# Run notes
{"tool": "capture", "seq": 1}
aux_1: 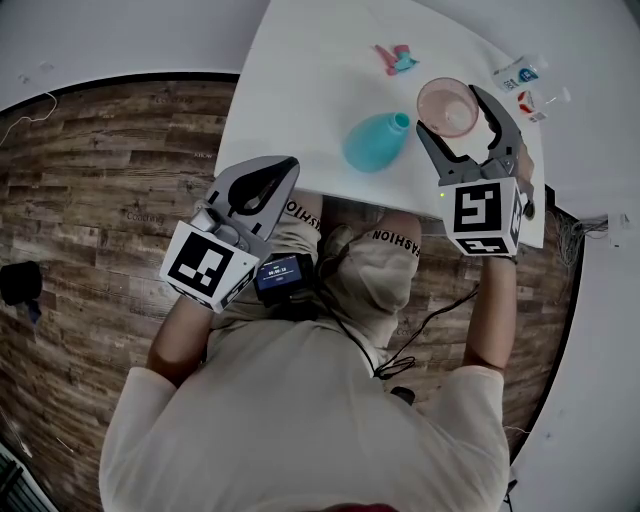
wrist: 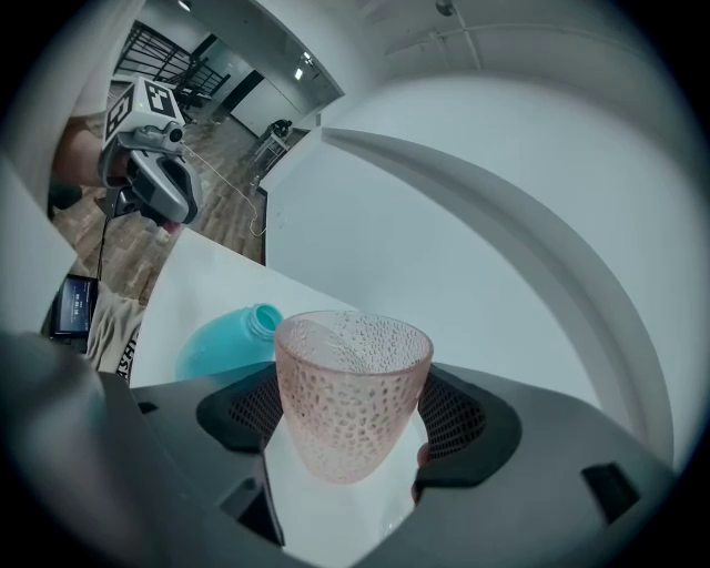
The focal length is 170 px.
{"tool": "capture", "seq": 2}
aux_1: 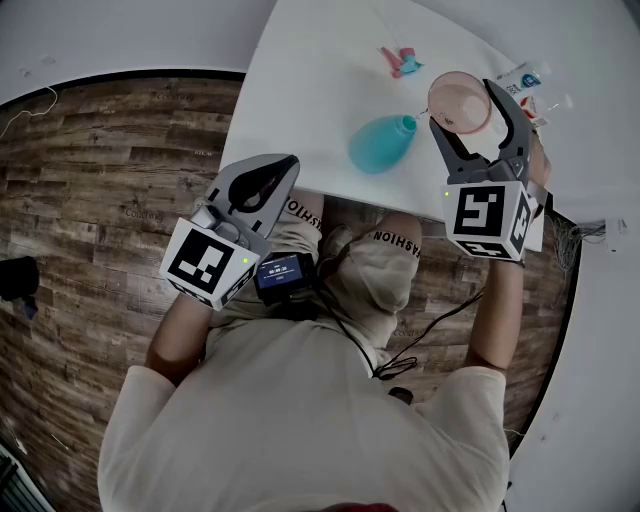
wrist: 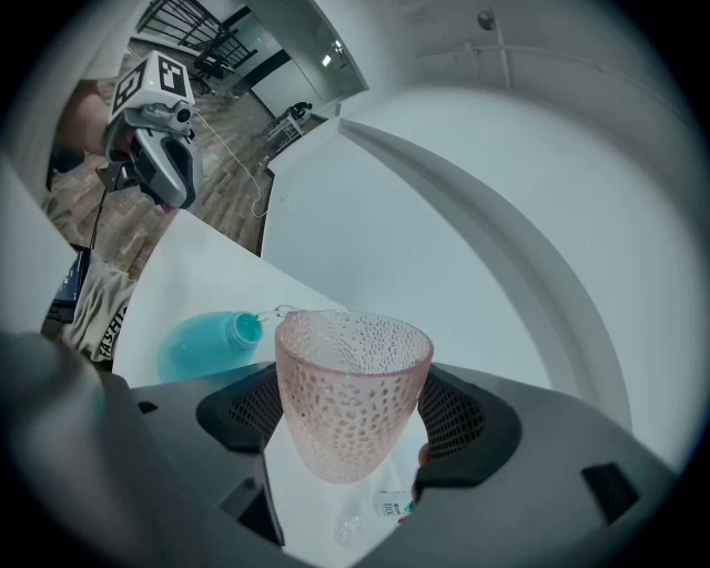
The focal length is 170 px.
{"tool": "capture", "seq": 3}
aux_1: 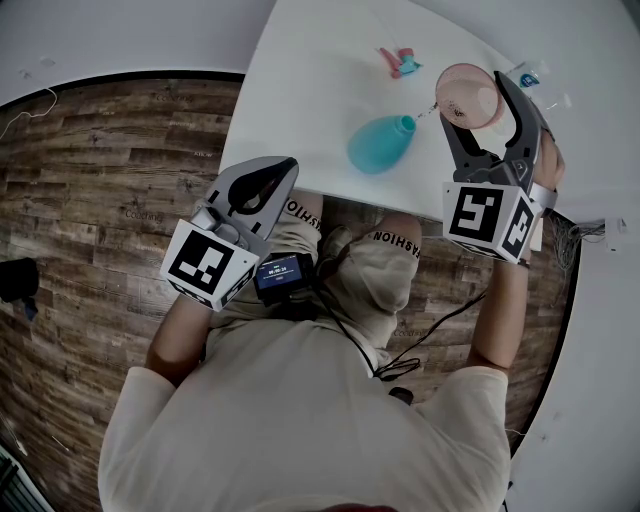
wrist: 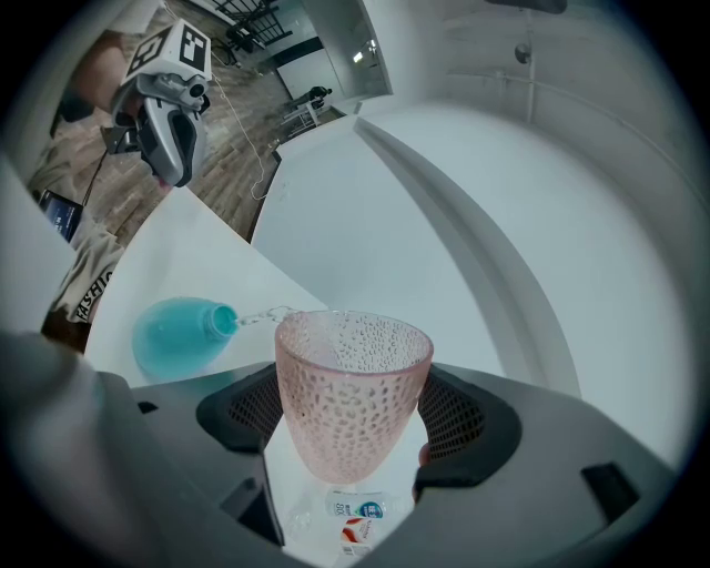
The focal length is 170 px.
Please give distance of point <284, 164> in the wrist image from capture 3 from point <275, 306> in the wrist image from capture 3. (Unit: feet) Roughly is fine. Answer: 9 ft
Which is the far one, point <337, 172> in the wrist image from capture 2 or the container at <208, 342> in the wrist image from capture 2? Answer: Point <337, 172> in the wrist image from capture 2
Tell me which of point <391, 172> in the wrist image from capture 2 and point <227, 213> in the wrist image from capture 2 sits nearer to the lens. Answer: Point <391, 172> in the wrist image from capture 2
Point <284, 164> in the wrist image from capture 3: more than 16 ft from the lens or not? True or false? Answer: False
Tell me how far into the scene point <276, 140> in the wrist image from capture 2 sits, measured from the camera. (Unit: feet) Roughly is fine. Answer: 11 ft
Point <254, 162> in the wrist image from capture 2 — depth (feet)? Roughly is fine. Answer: 7 ft
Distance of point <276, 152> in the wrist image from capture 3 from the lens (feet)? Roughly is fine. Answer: 7 ft
